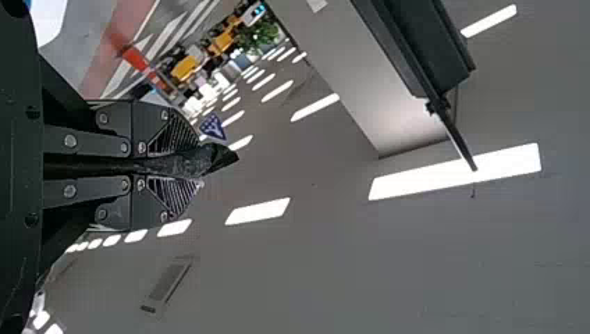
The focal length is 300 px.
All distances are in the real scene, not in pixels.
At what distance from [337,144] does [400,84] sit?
1464mm

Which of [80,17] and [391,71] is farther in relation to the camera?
[80,17]

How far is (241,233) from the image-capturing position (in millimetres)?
3610

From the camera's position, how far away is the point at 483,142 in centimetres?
228.3

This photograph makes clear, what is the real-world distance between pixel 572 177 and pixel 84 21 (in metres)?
3.948

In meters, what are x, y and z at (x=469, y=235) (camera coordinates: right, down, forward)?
(1.052, 0.423, 1.805)

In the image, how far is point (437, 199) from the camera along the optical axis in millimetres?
2155

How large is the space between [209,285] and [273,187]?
1.423 meters

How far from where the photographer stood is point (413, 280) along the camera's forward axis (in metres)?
1.823

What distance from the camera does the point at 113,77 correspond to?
5.166 metres

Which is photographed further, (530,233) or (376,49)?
(376,49)

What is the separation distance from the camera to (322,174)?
11.306 feet

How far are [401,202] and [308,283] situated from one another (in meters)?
0.966

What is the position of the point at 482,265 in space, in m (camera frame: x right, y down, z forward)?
(1.025, 0.545, 1.639)

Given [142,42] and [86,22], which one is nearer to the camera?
[86,22]

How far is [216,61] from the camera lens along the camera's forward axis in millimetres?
9782

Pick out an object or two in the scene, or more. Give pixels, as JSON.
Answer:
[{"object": "packet", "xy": [188, 162]}]

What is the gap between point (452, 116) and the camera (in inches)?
105.47
